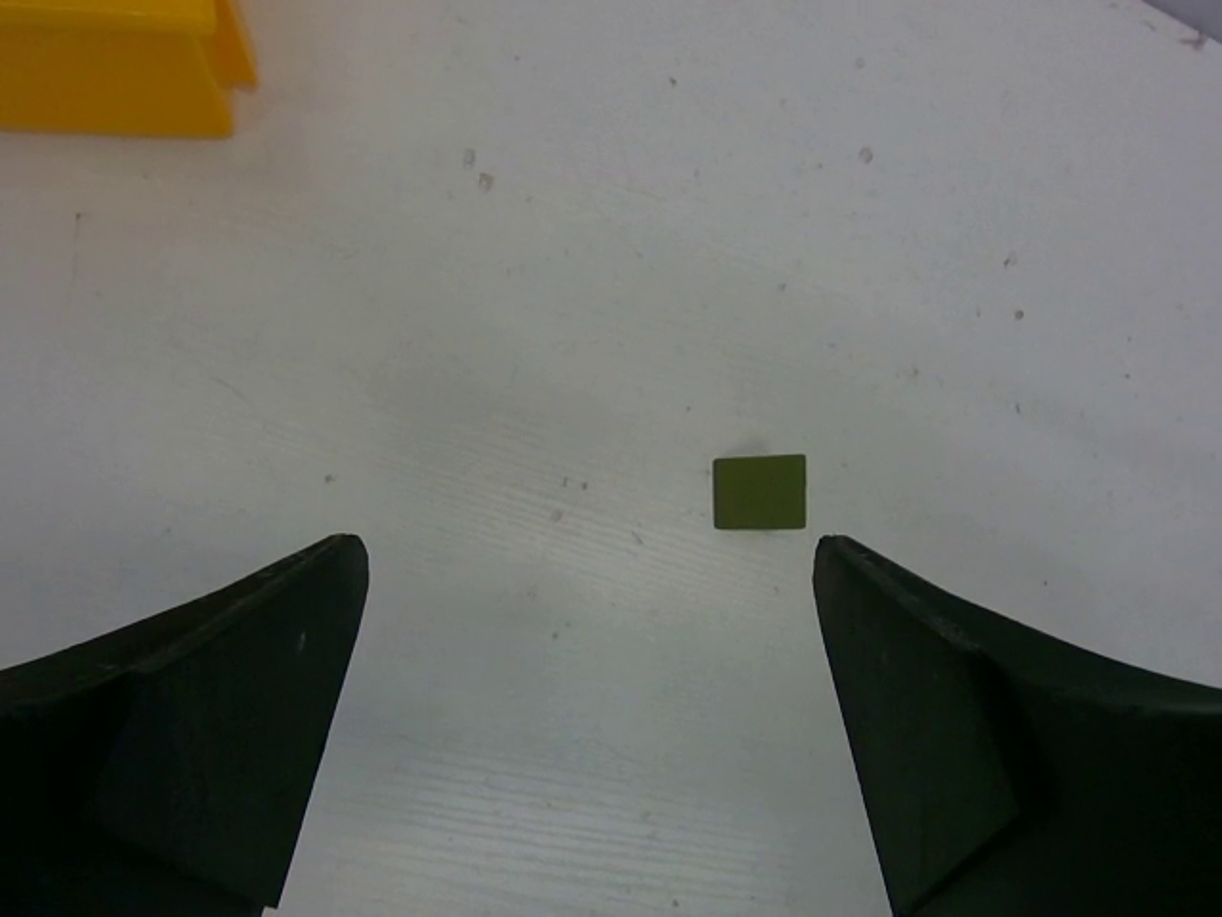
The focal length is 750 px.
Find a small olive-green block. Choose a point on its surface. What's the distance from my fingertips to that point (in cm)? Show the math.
Where the fingertips would meet: pixel (582, 587), depth ≈ 14.8 cm
Small olive-green block: pixel (757, 488), depth ≈ 29.7 cm
Forward = object depth - fingertip depth = 29.7 - 14.8 = 14.9 cm
Right of the fingertips ≈ 6.1 cm
Down from the fingertips ≈ -1.5 cm
Straight-line distance = √(forward² + right² + down²) = √(14.9² + 6.1² + (-1.5)²) = 16.2 cm
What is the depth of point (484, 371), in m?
0.29
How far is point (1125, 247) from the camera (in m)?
0.39
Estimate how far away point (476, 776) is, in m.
0.27
